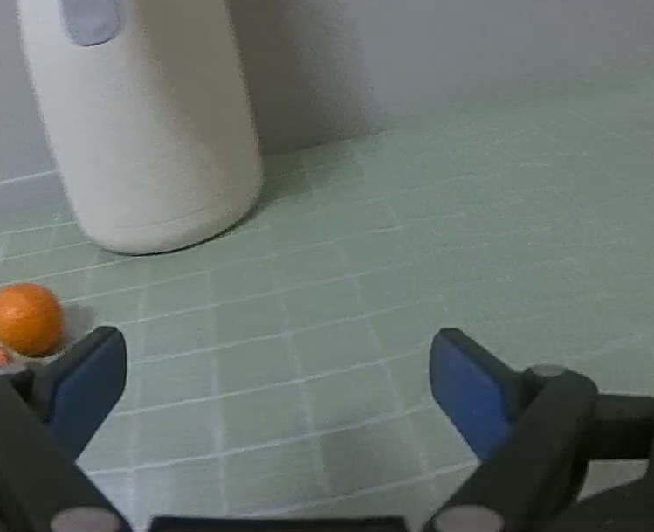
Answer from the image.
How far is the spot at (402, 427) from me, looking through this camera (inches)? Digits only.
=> 10.0
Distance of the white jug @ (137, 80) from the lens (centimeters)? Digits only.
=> 32.9
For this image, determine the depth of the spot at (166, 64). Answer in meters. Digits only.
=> 0.332
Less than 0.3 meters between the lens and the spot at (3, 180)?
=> No.
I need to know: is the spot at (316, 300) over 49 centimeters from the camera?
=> No.
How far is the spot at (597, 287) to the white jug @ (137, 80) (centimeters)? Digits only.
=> 26.1
